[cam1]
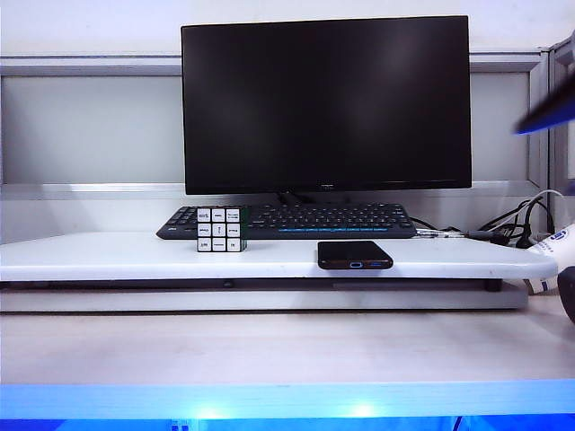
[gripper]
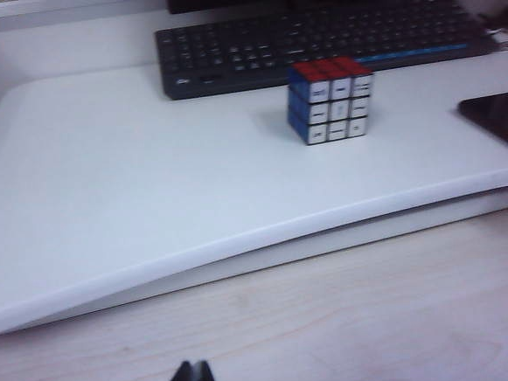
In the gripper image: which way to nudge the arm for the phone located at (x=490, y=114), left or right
Right.
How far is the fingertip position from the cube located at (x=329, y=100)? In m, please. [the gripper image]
0.287 metres.
